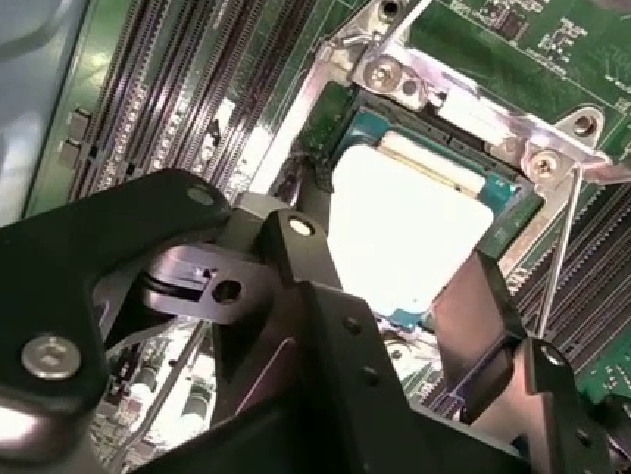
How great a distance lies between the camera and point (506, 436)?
10.3 centimetres

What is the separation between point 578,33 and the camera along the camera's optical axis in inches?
5.18

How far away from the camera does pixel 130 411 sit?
0.198 m

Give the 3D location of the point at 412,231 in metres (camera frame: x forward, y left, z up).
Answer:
(0.151, -0.025, 0.001)

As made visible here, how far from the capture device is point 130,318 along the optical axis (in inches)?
4.12

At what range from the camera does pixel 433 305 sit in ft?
0.533

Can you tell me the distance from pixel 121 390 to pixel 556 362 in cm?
13.6

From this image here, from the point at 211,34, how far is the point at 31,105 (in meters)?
0.047

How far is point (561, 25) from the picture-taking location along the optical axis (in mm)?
131

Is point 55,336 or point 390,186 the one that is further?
point 390,186

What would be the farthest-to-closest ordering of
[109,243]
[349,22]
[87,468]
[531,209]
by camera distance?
[531,209] > [349,22] > [109,243] > [87,468]

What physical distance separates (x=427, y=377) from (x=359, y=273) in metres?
0.048

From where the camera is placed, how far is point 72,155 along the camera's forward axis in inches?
5.88

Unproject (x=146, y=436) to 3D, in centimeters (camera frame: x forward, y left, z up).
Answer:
(19.9, 5.8, -6.8)

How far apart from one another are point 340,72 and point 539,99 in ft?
0.159

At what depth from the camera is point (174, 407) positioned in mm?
193

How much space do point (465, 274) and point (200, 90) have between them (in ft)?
0.259

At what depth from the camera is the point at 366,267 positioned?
15.7 cm

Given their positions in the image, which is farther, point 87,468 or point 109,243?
point 109,243

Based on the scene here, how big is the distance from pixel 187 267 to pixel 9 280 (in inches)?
1.36

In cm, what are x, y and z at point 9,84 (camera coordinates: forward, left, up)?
(12.1, 6.3, 3.2)

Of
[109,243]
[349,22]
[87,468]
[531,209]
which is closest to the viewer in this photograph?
[87,468]

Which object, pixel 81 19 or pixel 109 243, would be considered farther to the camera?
pixel 81 19
